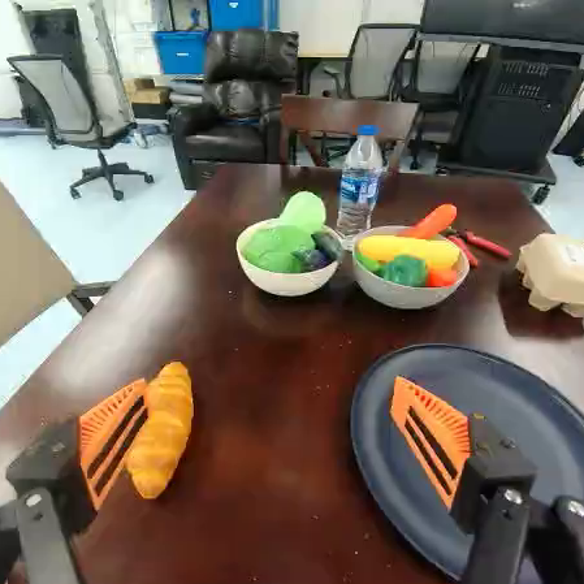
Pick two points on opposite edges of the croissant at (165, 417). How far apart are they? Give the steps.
Physical size ≈ 14.0 cm
Opposite edges: (144, 497), (180, 363)
Size in pixels = √((180 − 144)² + (497 − 363)²) = 139 px
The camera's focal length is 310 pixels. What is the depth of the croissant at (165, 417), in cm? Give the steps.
Depth = focal length × physical size ÷ size in pixels = 310 × 14.0 ÷ 139 = 31.2 cm
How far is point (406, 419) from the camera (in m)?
0.166
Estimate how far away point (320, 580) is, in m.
0.245
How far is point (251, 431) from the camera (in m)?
0.338
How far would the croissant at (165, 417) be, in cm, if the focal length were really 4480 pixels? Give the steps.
Depth = focal length × physical size ÷ size in pixels = 4480 × 14.0 ÷ 139 = 451.2 cm
